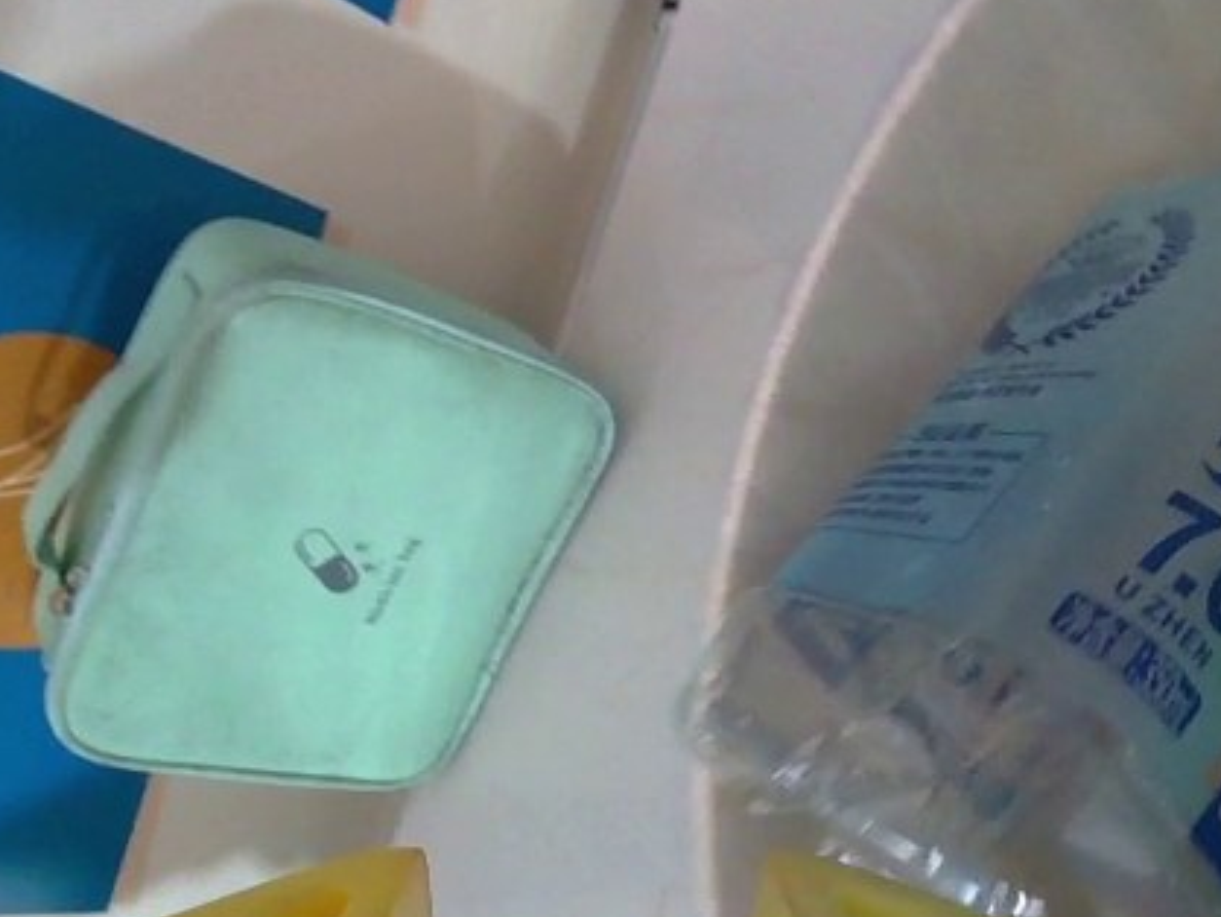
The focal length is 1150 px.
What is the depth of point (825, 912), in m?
0.078
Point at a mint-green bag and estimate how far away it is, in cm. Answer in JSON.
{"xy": [305, 509], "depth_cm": 53.0}
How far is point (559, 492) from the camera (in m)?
0.594
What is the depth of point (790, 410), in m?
0.158
